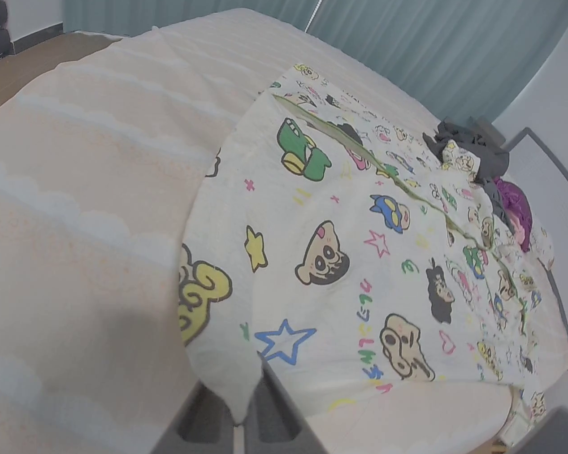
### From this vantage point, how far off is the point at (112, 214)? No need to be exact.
approximately 9 centimeters

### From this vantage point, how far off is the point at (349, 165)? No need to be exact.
approximately 21 centimeters

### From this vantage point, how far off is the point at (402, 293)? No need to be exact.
approximately 16 centimeters

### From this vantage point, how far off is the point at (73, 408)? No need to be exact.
approximately 5 centimeters

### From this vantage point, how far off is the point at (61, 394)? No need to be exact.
approximately 5 centimeters

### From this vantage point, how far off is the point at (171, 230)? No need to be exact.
approximately 10 centimeters

